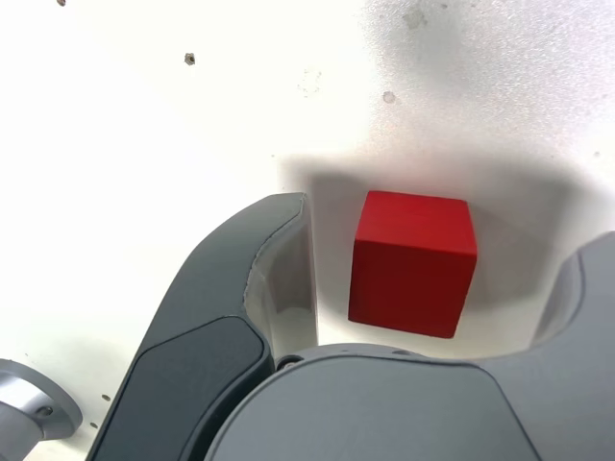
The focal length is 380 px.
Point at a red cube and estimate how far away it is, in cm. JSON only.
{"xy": [415, 242], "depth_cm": 12.1}
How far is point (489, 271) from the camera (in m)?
0.166
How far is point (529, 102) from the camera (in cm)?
12.7
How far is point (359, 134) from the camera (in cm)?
14.8
